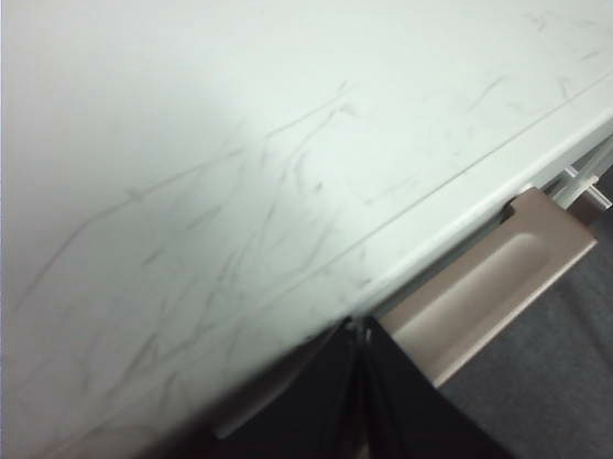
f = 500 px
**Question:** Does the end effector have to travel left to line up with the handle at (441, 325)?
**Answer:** nope

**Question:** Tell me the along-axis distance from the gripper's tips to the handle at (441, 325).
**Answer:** 12 mm

